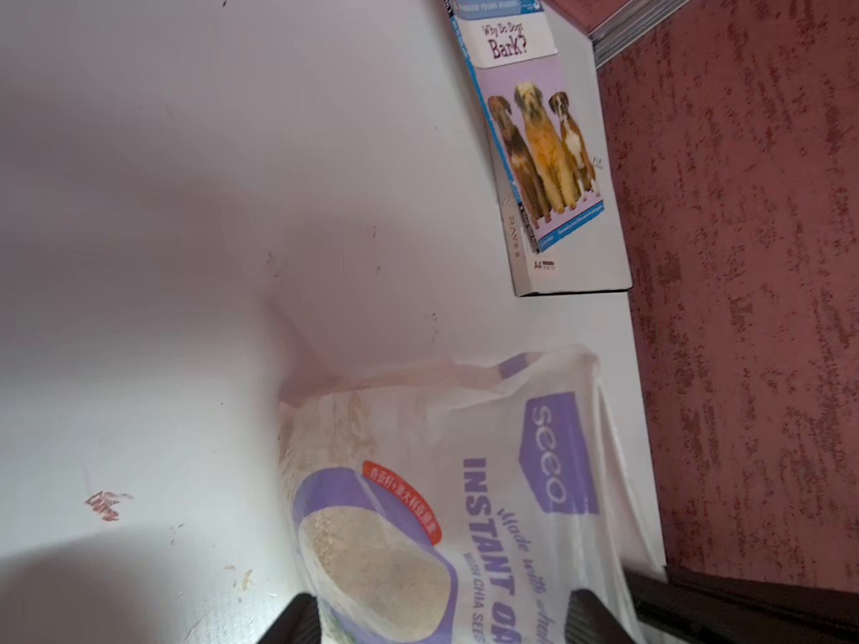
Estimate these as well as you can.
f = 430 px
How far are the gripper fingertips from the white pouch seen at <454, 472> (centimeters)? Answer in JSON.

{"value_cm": 4.6}

